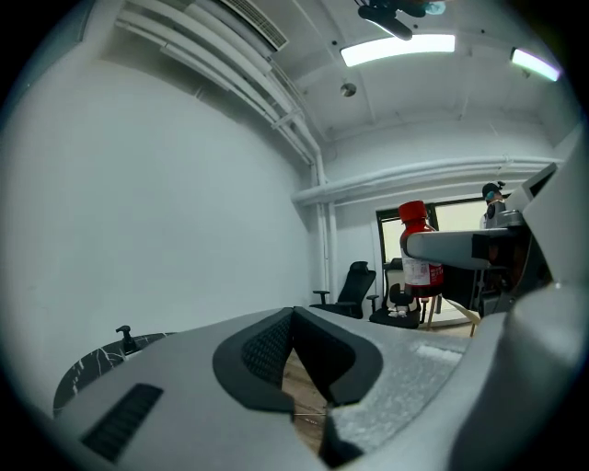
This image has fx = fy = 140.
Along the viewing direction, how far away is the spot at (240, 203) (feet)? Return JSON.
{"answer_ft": 4.2}
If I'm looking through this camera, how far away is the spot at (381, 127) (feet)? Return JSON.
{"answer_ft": 5.9}
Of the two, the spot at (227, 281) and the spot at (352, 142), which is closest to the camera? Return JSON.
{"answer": "spot at (227, 281)"}
